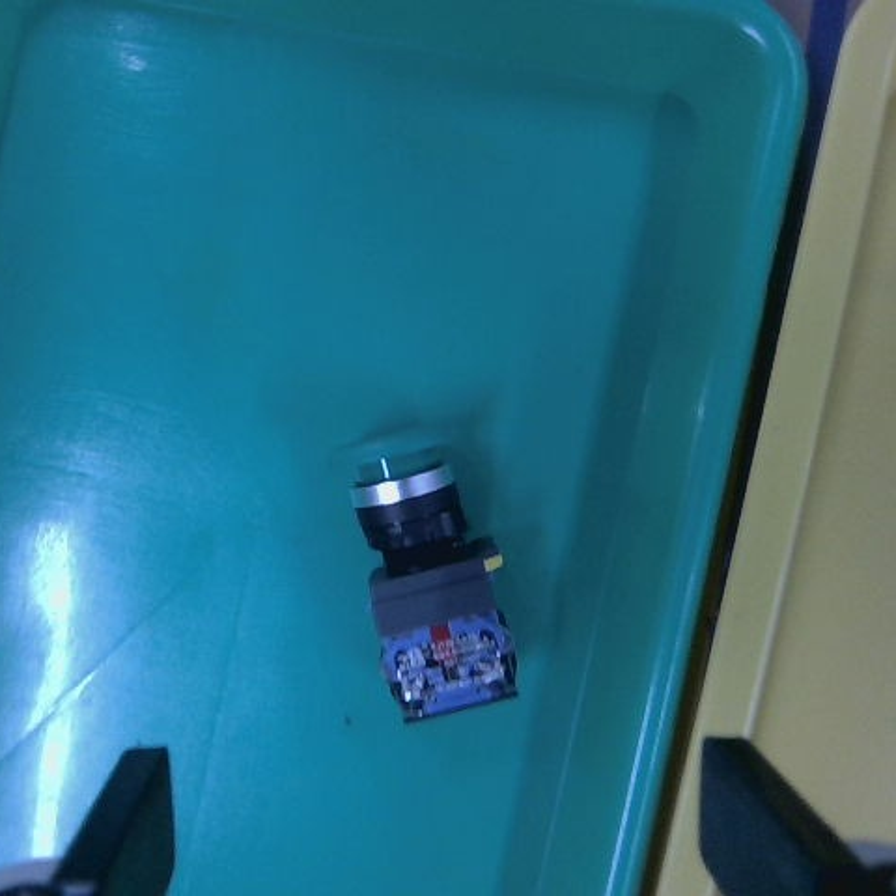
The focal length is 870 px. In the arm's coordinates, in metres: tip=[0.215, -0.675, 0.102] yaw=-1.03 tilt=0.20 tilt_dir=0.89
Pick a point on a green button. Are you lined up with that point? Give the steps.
Green button: pixel (426, 579)
Where the gripper would land: (431, 685)
Error right in the image ≈ 0.000 m
Error up in the image ≈ 0.027 m
Image right, in the arm's axes = (cos(yaw), sin(yaw)) = (cos(-1.03), sin(-1.03)) = (0.515, -0.857)
Image up, in the arm's axes = (-sin(yaw), cos(yaw)) = (0.857, 0.515)
Move = error right × image right + error up × image up = 0.000 × (0.515, -0.857) + 0.027 × (0.857, 0.515) = (0.023, 0.014) m
New position = tip + move = (0.215, -0.675) + (0.023, 0.014) = (0.238, -0.661) m
Length of the move = √(0.023² + 0.014²) = 0.027 m
Lined up (within 0.02 m)? 0.027 ≥ 0.02, so no
